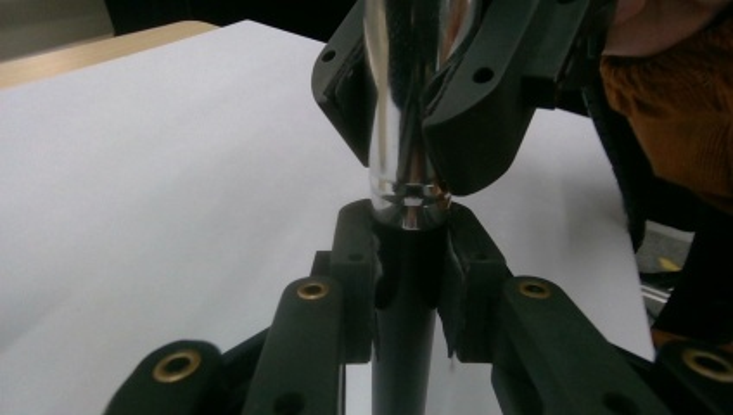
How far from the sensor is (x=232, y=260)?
0.683ft

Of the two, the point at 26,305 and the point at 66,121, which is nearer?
the point at 26,305

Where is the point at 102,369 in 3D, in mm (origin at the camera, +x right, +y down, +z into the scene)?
(-110, 67, 155)

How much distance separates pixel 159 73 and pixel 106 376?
0.310 metres

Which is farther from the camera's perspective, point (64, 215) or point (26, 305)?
point (64, 215)

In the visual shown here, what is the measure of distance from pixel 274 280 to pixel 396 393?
118 millimetres

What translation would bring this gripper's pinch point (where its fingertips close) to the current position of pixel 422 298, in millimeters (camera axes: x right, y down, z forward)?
(4, 14, -25)

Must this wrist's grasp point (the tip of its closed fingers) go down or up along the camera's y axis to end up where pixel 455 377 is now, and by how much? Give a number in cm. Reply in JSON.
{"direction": "down", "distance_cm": 7.3}

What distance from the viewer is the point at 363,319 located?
7.6 centimetres

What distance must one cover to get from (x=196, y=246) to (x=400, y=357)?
0.518 ft

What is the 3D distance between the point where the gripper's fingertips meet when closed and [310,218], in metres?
0.138

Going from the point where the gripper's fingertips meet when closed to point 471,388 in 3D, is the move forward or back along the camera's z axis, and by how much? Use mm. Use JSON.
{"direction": "forward", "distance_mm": 59}

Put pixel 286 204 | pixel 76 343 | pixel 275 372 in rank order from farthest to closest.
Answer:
pixel 286 204 > pixel 76 343 > pixel 275 372

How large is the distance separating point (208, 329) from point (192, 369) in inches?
5.36

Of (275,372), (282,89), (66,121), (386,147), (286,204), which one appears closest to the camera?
(275,372)

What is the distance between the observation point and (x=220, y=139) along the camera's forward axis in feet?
0.976

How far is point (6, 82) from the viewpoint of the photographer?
13.65 inches

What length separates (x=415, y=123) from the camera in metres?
0.067

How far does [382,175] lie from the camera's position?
0.241 ft

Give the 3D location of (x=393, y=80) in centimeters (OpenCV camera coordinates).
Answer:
(0.4, -2.2, 6.4)

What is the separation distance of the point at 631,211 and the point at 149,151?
36.5 centimetres

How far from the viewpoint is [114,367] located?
6.15 inches

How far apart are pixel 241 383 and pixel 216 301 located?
0.137 metres

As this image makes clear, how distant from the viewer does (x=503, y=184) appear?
307 millimetres

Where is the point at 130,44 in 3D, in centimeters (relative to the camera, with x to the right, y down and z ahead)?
(-29.3, -20.2, 46.0)

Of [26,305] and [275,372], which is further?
[26,305]

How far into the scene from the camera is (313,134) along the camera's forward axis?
324 mm
